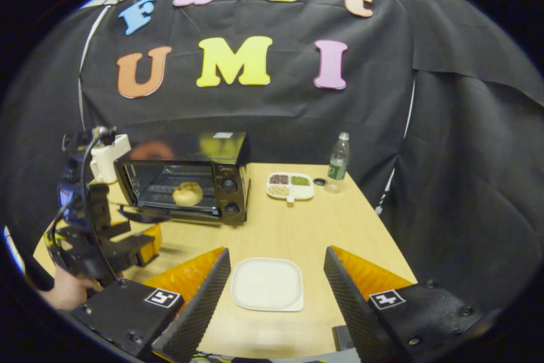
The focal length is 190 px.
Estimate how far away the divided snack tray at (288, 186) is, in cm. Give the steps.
Real size ≈ 15.6 cm
Edges: (266, 186), (313, 188)
Apparent size = √((313 − 266)² + (188 − 186)²) = 47 px
Distance = focal length × real size / apparent size = 190 × 15.6 / 47 = 63.1 cm
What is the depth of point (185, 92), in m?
0.79
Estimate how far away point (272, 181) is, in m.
0.66
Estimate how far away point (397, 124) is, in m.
0.88
